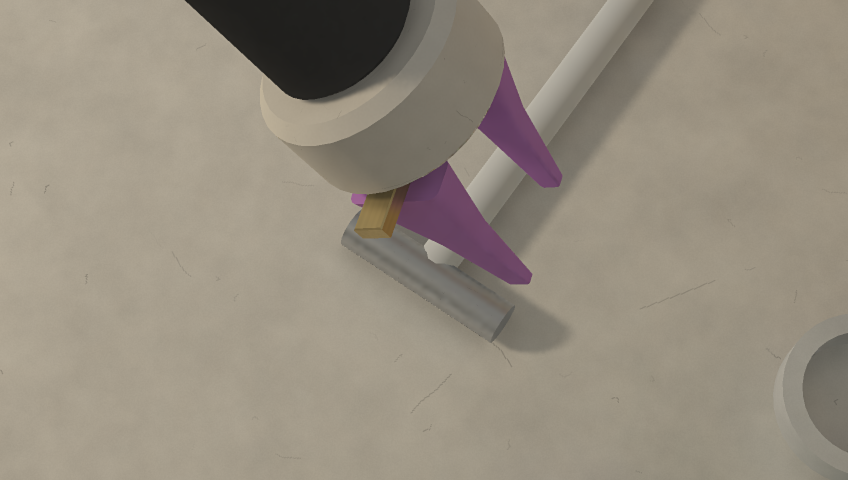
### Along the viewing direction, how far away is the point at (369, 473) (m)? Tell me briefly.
I'd estimate 0.843 m.

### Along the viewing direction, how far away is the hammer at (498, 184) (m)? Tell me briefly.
I'd estimate 0.884 m.

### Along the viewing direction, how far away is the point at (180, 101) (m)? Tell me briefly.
I'd estimate 0.932 m.

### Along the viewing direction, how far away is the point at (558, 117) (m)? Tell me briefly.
I'd estimate 0.905 m.

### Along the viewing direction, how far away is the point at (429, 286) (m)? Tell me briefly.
I'd estimate 0.861 m.

